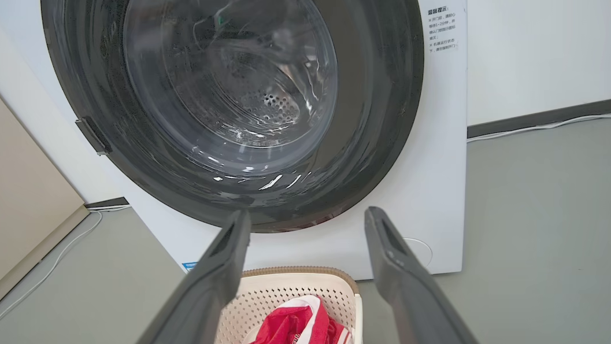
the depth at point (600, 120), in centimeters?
86.1 centimeters

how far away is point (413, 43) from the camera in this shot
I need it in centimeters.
30.1 centimeters

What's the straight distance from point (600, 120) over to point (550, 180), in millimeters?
383 millimeters

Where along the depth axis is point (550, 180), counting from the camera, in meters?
0.701 meters

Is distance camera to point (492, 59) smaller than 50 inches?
yes

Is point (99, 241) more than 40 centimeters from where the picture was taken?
yes

